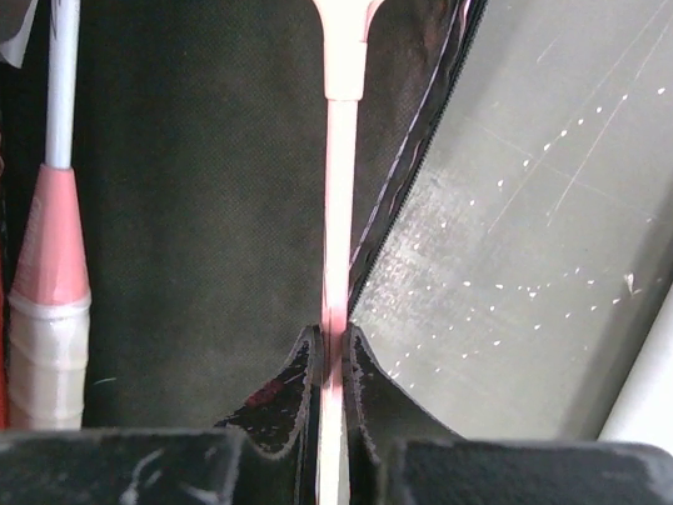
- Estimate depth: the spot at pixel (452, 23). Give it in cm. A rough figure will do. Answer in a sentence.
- Along the camera's viewing axis, the spot at pixel (452, 23) is 19 cm out.
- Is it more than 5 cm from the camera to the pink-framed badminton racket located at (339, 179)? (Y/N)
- Y
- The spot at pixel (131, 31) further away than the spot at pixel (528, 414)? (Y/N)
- N
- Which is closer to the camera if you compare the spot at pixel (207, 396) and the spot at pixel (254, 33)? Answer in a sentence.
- Between the spot at pixel (254, 33) and the spot at pixel (207, 396), the nearer to the camera turns out to be the spot at pixel (254, 33).
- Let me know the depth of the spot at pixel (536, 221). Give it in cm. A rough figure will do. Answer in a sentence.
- In this image, the depth of the spot at pixel (536, 221) is roughly 22 cm.
